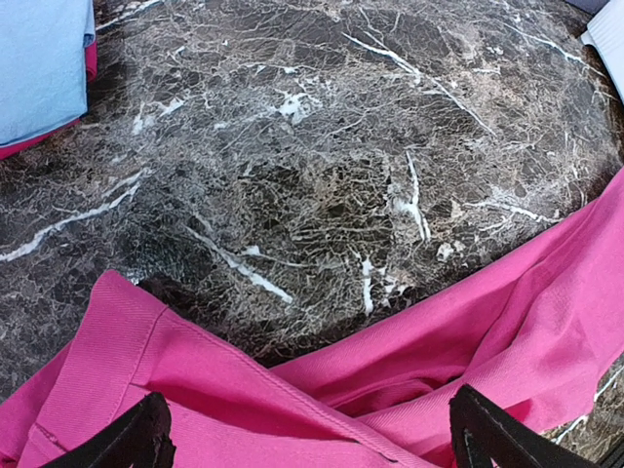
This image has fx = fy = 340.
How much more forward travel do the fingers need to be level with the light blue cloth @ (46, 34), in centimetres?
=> 13.9 cm
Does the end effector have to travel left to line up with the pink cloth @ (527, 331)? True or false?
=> false
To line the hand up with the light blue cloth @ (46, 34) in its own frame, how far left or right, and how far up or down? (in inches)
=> left by 7.4 in, then up by 6.0 in
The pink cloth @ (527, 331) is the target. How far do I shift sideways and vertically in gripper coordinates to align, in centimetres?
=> right by 15.0 cm, then down by 4.8 cm
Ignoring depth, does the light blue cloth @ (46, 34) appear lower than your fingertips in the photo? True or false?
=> false
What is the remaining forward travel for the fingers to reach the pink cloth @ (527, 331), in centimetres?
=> 8.2 cm
